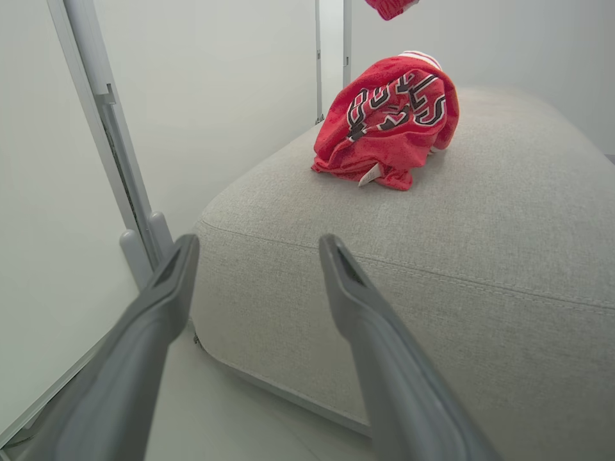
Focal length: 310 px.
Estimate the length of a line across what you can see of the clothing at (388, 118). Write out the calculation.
Actual size ≈ 15.7 cm
Edge pixels: (335, 100), (451, 139)
Size in pixels = sqrt((451 - 335)^2 + (139 - 100)^2) = 122 px
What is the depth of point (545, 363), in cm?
23.8
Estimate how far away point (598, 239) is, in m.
0.259
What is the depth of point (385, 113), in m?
0.363
